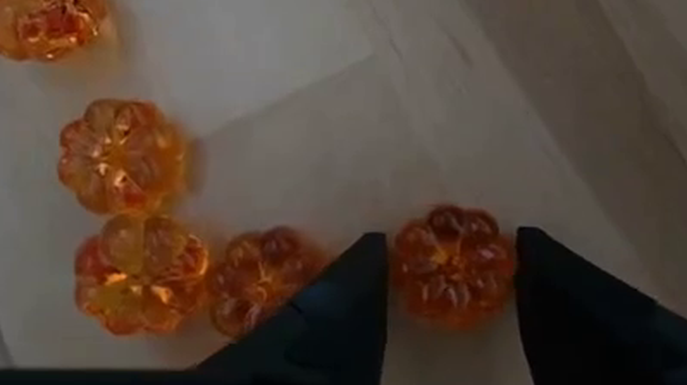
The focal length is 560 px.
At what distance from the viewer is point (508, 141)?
11.1 centimetres

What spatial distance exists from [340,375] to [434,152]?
0.193 ft

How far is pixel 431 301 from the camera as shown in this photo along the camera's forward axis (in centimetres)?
10.3

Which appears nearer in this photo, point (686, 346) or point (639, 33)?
point (686, 346)

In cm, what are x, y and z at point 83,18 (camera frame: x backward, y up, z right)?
(-11.5, 3.5, -5.2)

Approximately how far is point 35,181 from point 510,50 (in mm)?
102

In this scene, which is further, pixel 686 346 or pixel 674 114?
pixel 674 114

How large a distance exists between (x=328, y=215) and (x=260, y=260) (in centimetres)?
1.6

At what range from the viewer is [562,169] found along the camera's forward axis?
0.358ft

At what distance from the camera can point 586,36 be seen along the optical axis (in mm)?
110

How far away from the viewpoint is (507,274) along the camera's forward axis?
103 mm

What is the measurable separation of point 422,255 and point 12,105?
3.60 inches

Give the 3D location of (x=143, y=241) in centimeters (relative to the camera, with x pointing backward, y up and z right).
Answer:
(-11.1, -0.9, -3.8)

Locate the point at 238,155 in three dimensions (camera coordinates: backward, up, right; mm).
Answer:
(-117, 8, -21)

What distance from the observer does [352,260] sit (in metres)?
0.092

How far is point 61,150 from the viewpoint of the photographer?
0.396 ft

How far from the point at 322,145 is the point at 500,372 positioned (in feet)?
0.187

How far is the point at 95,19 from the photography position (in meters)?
0.116

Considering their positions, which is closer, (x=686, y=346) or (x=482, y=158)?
(x=686, y=346)

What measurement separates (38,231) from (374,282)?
76 millimetres

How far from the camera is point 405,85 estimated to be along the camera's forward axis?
11.4cm
